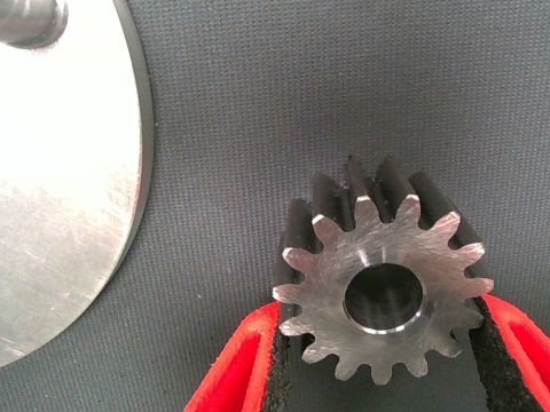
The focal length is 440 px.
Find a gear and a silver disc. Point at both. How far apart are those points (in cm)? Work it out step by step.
Gear: pixel (382, 288), depth ≈ 9.4 cm
Silver disc: pixel (61, 126), depth ≈ 8.4 cm
Gap across the image ≈ 7.1 cm
Depth gap = 9.4 - 8.4 = 1.0 cm
Distance = √(gap across the image² + depth gap²) = √(7.1² + 1.0²) = 7.2 cm
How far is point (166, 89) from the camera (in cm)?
8.9
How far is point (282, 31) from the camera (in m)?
0.09
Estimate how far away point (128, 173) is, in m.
0.09
